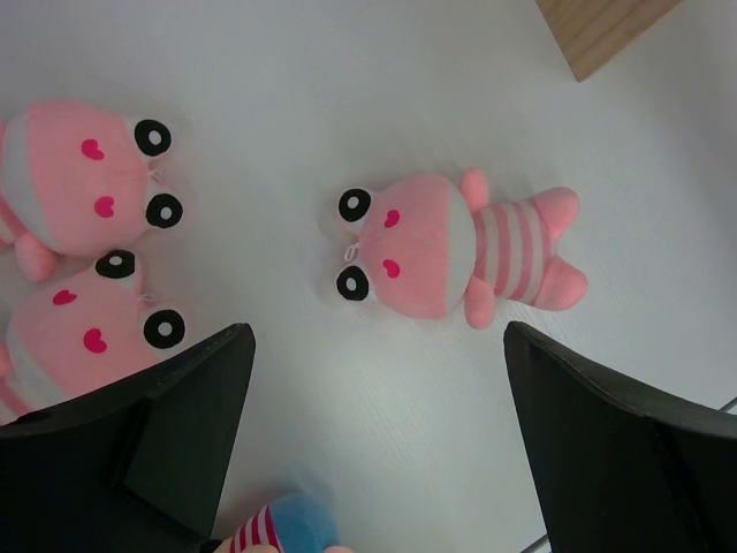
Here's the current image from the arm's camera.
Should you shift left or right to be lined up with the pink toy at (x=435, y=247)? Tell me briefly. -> My answer: right.
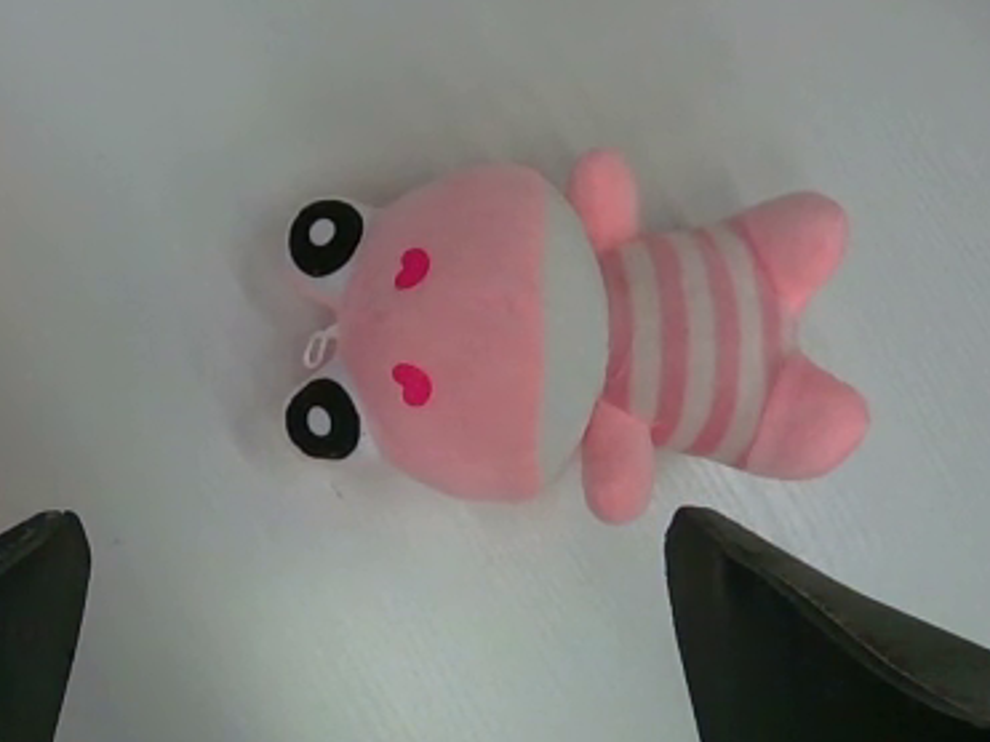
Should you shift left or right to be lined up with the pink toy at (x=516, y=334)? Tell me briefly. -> My answer: right.
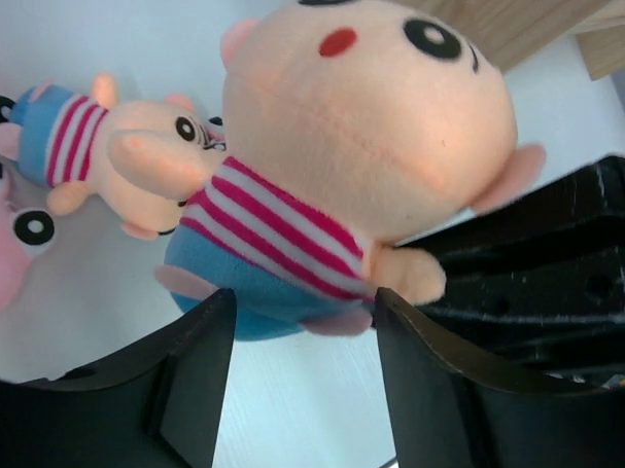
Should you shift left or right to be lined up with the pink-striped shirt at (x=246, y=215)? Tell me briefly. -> My answer: left.
